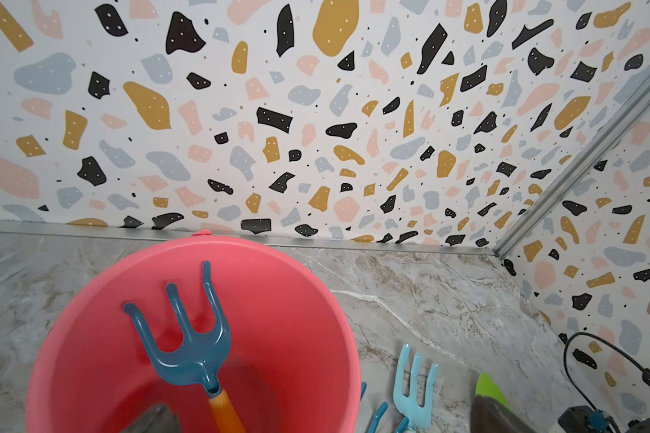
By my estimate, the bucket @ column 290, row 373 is three hundred thirty-four millimetres from the camera.
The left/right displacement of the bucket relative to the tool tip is thirty-nine millimetres left.
